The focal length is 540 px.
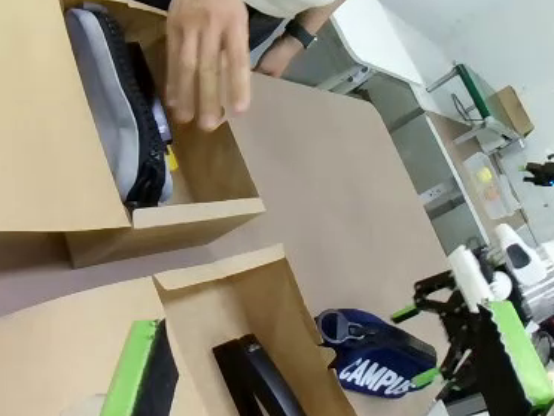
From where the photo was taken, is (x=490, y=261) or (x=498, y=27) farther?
(x=498, y=27)

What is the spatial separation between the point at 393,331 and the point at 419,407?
20.4 cm

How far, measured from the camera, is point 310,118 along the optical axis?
0.931 meters

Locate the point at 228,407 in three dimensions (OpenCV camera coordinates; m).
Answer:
(-0.048, 0.195, 0.502)

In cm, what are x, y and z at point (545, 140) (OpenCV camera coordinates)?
(170.1, -41.4, 311.6)

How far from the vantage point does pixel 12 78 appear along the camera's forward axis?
0.339 metres

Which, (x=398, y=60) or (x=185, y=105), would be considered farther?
(x=398, y=60)

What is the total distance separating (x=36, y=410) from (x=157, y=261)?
9.64 inches

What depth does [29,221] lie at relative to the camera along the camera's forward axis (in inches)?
12.07

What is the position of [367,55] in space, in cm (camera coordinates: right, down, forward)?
(24.5, -41.4, 142.3)

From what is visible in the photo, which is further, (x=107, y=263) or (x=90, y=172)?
(x=107, y=263)

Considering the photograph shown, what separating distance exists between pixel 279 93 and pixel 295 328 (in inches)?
18.00

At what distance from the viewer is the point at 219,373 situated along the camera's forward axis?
0.515 meters

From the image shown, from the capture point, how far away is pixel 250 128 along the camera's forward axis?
764 mm

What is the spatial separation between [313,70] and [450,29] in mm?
1609

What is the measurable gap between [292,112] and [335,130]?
132 mm

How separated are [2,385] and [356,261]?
621 millimetres

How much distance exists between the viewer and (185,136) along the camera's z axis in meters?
0.597

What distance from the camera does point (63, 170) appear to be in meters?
0.353

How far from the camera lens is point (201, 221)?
46.0 cm

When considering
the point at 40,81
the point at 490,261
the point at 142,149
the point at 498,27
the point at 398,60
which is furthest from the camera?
the point at 498,27

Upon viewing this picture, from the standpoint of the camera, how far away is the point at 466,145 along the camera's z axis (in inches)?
90.18

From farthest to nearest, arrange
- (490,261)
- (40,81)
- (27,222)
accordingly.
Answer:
(490,261)
(40,81)
(27,222)
